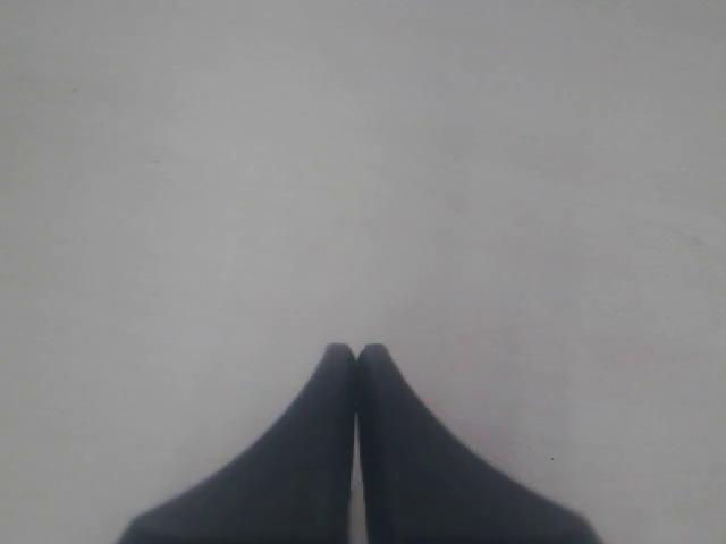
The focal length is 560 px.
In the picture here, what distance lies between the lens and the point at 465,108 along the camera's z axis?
0.362 meters

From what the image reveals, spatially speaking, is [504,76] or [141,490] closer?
[141,490]

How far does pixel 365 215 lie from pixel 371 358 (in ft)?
0.746

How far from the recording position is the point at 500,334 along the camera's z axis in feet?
0.986

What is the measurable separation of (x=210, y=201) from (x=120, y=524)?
0.579 feet

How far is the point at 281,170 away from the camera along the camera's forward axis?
347 mm

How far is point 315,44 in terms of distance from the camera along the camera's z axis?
389mm

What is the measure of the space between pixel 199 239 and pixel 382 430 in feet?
0.878

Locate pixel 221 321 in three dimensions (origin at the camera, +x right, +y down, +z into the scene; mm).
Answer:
(-77, 41, 308)

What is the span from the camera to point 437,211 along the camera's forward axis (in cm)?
33.2

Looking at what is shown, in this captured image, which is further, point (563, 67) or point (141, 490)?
point (563, 67)

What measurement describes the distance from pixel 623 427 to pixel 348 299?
0.152 m

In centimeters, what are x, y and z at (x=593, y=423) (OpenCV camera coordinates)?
(11.6, 8.8, 28.0)

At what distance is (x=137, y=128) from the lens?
0.362 meters

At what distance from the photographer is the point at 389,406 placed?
0.289 ft

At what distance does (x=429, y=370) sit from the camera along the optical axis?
0.966 ft

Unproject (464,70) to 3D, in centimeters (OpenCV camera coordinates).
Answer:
(6.9, -11.8, 37.5)

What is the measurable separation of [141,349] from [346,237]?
12.8cm

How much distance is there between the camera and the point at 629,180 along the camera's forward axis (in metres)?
0.340

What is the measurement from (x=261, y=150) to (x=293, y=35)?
0.096m
